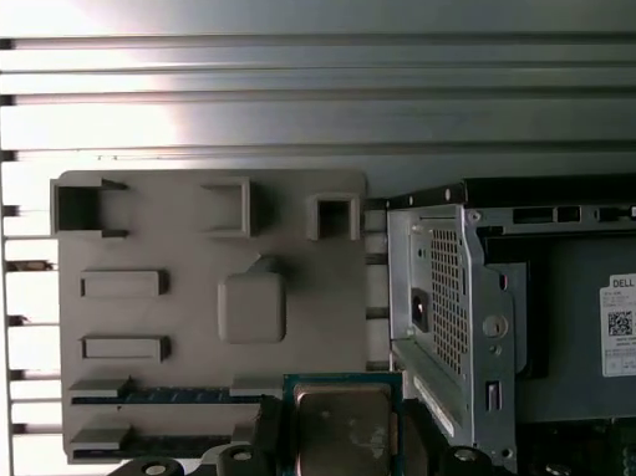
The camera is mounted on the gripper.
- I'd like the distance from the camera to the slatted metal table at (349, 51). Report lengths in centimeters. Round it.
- 35 cm
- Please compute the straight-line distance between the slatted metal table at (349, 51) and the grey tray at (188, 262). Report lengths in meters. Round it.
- 0.19 m
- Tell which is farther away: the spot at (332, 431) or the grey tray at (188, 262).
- The grey tray at (188, 262)
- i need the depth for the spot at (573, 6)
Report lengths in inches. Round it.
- 14 in
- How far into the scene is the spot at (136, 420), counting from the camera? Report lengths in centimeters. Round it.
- 35 cm
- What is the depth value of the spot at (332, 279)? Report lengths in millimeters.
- 354 mm
